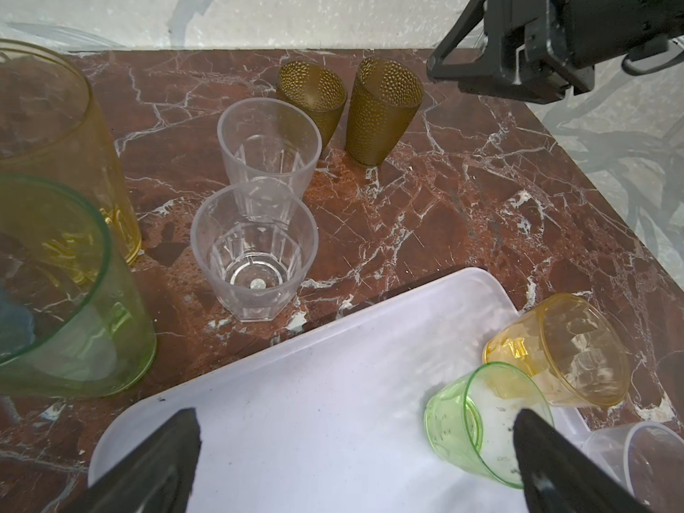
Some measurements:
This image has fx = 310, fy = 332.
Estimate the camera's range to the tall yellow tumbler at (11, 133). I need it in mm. 190 mm.
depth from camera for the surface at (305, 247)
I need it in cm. 24.9 cm.
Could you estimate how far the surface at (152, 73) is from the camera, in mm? 380 mm.
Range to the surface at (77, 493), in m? 0.209 m.
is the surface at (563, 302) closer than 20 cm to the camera Nope.
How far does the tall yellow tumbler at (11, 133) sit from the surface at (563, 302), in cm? 40.1 cm.
